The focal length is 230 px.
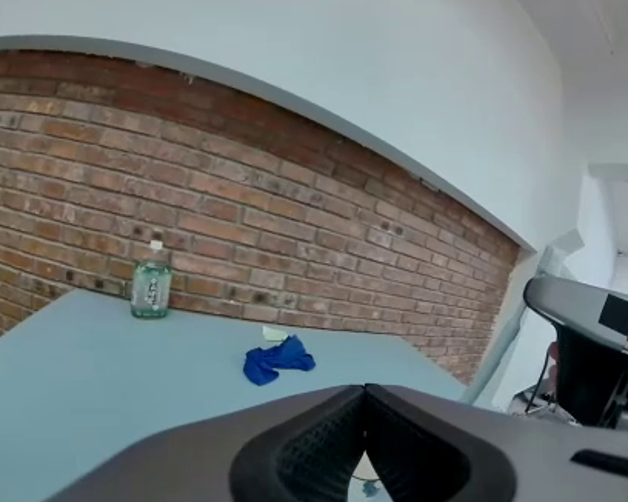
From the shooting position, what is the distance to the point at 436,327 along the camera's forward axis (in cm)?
105.0

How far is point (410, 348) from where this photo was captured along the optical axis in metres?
0.830

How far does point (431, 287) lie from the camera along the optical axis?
3.276 ft

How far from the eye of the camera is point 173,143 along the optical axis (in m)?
0.639

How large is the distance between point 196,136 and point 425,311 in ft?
3.768

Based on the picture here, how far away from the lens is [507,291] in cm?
123.5

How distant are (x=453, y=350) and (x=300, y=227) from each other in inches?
44.76

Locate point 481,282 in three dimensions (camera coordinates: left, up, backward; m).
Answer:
(-0.965, -0.171, -1.121)

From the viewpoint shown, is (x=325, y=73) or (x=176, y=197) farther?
(x=176, y=197)

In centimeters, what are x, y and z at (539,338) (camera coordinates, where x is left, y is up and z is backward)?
(-167.2, -63.8, -115.7)

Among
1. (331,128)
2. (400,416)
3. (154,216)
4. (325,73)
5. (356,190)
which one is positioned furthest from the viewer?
(356,190)

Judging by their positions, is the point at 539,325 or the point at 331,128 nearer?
the point at 331,128

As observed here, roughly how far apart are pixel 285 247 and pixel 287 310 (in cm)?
22.0

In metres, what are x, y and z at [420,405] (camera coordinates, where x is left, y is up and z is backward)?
(-0.038, -0.059, -0.070)

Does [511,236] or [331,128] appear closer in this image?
[331,128]

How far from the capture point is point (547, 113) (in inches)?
37.86

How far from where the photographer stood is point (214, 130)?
2.184 feet

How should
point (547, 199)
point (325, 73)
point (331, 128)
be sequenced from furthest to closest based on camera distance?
point (547, 199) > point (331, 128) > point (325, 73)

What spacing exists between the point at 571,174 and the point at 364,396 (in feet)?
6.356

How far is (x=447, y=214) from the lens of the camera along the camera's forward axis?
967mm

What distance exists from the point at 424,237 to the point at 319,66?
2.485 feet

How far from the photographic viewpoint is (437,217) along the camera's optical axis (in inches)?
37.54

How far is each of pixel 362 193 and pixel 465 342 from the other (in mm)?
1128
